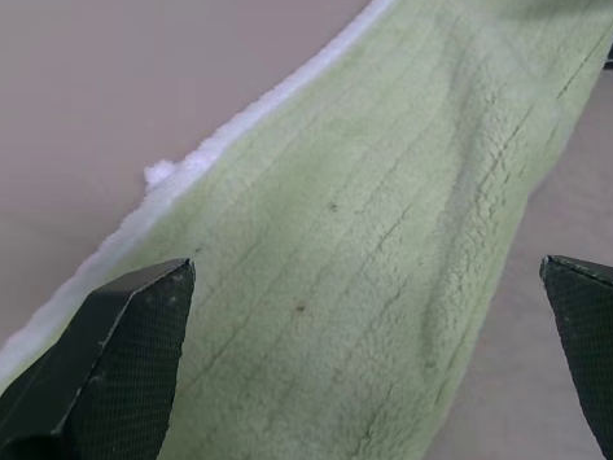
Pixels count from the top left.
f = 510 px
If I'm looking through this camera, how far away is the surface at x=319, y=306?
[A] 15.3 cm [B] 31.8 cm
[A] 15.3 cm
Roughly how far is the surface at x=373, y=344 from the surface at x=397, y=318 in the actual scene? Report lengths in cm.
1.2 cm
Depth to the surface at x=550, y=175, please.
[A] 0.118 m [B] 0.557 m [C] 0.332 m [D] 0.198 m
[D] 0.198 m
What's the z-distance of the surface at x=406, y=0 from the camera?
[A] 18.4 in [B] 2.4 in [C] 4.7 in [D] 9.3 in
[D] 9.3 in
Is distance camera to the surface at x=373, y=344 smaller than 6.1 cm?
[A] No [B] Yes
[A] No
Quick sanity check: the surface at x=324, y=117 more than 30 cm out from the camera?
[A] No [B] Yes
[A] No
